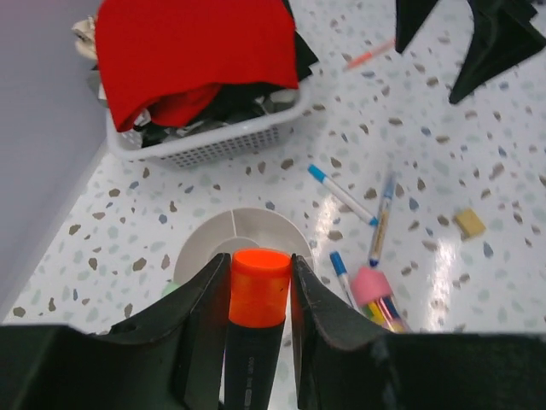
distance camera to the spot at pixel (x=348, y=284): 39.9 centimetres.
line length the spot at pixel (x=407, y=200) to the spot at pixel (x=437, y=94): 19.1 centimetres.
the spot at pixel (x=37, y=162) distance from viewpoint: 47.3 centimetres.
nearest to cam (the spot at pixel (x=437, y=94)|the spot at pixel (x=207, y=349)): The spot at pixel (x=207, y=349).
the spot at pixel (x=498, y=18) camera distance: 22.5 centimetres.
depth at the spot at pixel (x=407, y=200): 44.6 centimetres.
the spot at pixel (x=343, y=15) camera range: 60.8 centimetres.
the spot at pixel (x=343, y=15) to the spot at pixel (x=498, y=18) straight line: 44.4 centimetres.
